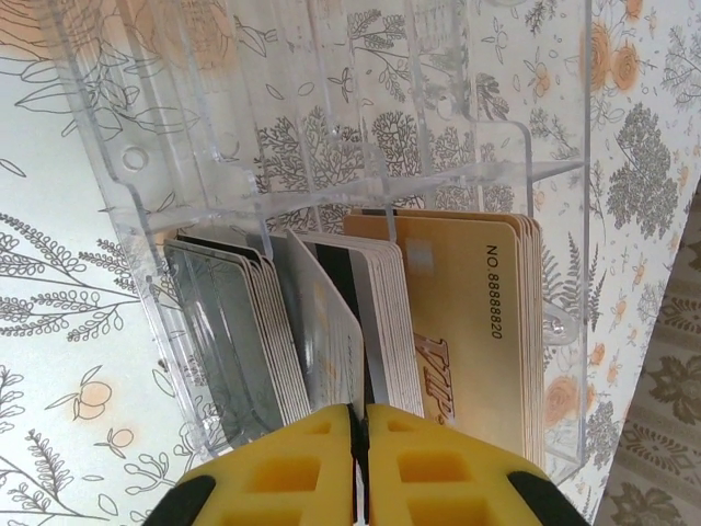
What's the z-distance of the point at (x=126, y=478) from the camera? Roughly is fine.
It's 156 mm away.
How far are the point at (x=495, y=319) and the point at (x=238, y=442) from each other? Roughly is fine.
106 mm
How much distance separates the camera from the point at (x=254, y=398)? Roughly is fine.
Somewhere near 128 mm.
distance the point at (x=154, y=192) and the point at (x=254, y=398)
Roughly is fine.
It's about 76 mm.
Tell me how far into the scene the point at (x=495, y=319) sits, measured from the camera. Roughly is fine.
Estimated at 106 mm.
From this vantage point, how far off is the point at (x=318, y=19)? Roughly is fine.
The depth is 163 mm.
